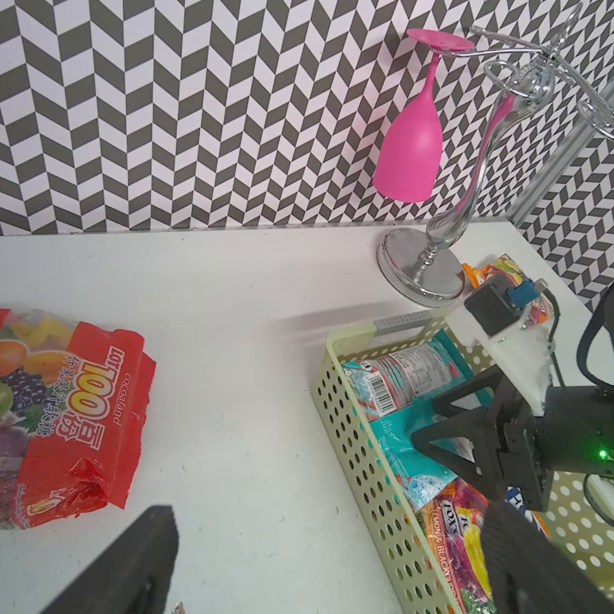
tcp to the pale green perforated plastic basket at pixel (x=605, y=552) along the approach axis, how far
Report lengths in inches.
6.1 inches
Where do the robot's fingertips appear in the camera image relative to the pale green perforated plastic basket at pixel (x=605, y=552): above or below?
Above
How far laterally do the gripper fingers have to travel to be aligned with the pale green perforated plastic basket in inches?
10.9 inches right
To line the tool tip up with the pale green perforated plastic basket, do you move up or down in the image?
Down
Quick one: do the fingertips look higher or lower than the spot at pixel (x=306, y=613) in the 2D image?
Higher
